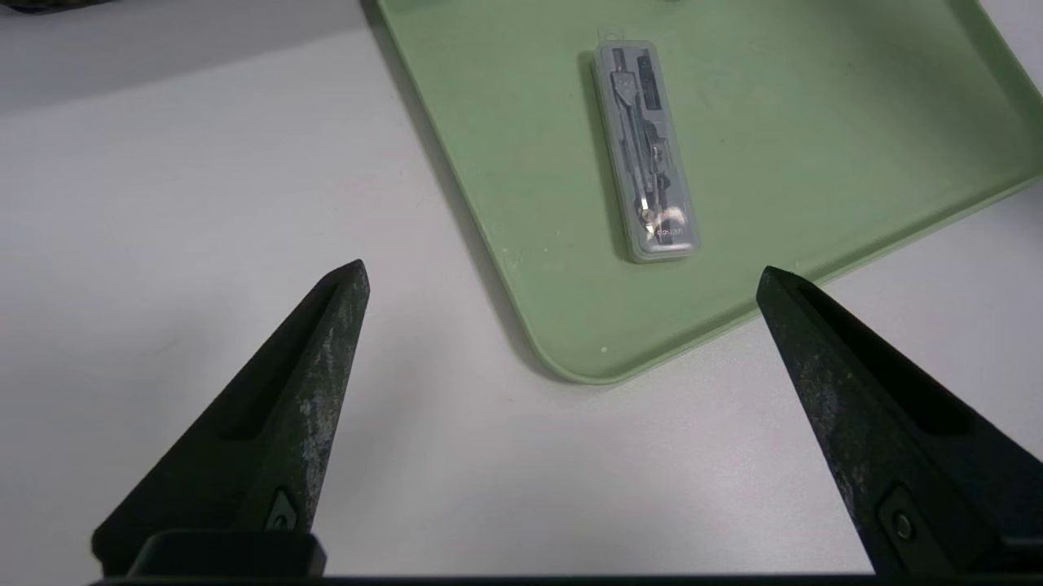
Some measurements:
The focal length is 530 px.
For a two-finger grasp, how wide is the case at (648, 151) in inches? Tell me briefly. The true width of the case at (648, 151) is 1.5 inches.
